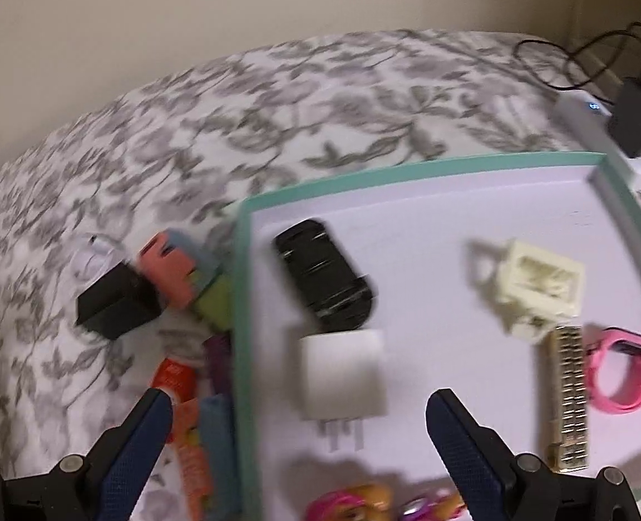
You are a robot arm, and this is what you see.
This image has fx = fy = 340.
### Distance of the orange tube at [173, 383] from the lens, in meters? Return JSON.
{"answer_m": 0.172}

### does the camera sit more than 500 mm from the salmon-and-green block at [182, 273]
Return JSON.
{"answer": false}

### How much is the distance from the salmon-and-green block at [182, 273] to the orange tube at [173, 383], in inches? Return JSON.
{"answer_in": 2.9}

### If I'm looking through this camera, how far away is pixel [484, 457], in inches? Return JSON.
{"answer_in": 2.7}

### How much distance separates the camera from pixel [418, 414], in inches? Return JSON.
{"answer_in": 6.2}

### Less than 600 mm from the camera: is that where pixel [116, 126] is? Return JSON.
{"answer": true}

